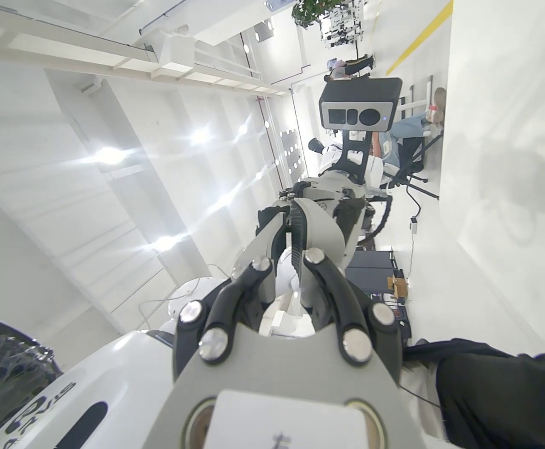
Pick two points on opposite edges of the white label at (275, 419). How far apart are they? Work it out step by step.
True span ~ 3.8 cm
Edge pixels: (211, 419), (364, 419)
Span in the image = 364 - 211 = 153 px
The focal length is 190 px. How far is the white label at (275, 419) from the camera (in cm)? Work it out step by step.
Distance = focal length * true span / span in the image = 190 * 3.8 / 153 = 4.7 cm
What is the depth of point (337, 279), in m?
0.077
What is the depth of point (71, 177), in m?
3.339
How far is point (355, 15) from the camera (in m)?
4.670
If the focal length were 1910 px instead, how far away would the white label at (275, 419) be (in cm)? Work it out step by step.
Distance = focal length * true span / span in the image = 1910 * 3.8 / 153 = 47.4 cm
